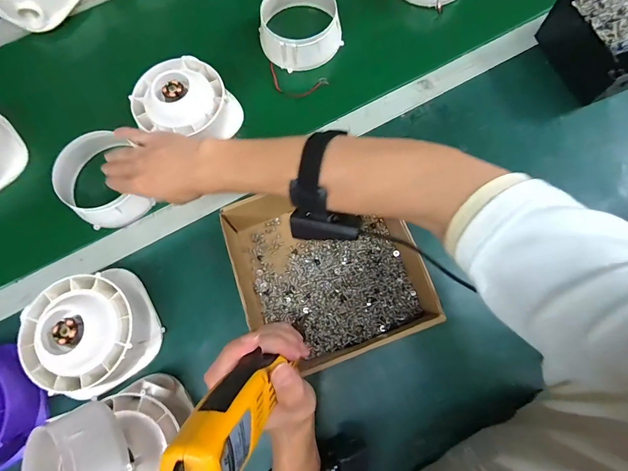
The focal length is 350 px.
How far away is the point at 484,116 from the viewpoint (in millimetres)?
489

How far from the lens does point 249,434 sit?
0.652ft

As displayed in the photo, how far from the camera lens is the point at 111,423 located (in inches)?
13.58

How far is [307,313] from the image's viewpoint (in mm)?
435

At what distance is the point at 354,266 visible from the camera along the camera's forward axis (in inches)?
17.55

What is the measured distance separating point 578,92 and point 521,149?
0.407ft

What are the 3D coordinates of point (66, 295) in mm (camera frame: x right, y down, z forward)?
(-287, 70, 406)

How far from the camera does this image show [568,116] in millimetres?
485

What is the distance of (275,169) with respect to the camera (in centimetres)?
30.8

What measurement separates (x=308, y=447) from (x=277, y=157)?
0.860ft

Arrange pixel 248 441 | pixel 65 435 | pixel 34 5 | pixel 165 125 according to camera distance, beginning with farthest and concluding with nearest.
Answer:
1. pixel 34 5
2. pixel 165 125
3. pixel 65 435
4. pixel 248 441

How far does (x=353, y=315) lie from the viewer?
432 mm

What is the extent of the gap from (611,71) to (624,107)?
0.228ft

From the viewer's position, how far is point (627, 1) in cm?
46.3

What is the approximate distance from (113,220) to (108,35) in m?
0.42

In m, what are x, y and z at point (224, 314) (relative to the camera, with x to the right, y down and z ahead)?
(-0.113, 0.099, 0.442)

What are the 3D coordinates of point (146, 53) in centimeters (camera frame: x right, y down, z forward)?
(-33.5, -36.4, 69.9)

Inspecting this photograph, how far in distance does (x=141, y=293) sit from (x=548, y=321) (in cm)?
43.6

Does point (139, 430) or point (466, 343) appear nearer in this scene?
point (139, 430)

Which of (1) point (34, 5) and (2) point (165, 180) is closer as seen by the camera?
(2) point (165, 180)

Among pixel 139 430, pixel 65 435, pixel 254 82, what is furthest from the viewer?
pixel 254 82

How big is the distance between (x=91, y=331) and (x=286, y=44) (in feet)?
1.48

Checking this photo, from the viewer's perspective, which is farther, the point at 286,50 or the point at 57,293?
the point at 286,50
